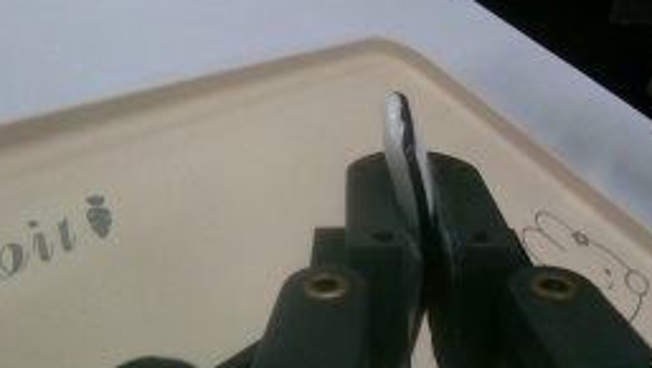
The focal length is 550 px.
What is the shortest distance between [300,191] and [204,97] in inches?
2.76

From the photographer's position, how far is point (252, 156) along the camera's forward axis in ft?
0.85

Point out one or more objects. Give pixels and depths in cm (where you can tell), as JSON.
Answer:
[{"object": "spoon handle", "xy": [404, 148]}, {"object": "tray", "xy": [135, 166], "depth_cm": 23.1}]

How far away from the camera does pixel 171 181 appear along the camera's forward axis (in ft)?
0.76

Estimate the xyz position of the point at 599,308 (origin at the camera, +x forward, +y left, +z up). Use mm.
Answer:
(66, -34, -15)

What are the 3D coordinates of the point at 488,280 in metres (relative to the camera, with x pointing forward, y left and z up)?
(0.077, -0.023, -0.014)

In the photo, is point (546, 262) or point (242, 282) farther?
point (546, 262)

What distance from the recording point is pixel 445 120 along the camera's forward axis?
353 mm

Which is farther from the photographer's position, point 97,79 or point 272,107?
point 272,107

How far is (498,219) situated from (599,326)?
25 millimetres

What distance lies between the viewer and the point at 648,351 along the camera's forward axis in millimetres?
59

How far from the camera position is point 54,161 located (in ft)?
0.71

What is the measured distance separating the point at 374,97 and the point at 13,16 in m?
0.20

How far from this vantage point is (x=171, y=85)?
26.1 cm

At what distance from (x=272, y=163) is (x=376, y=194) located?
0.562 feet

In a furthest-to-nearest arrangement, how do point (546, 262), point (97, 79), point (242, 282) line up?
point (546, 262), point (97, 79), point (242, 282)

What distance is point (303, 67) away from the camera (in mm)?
328

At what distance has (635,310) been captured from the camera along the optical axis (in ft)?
0.93
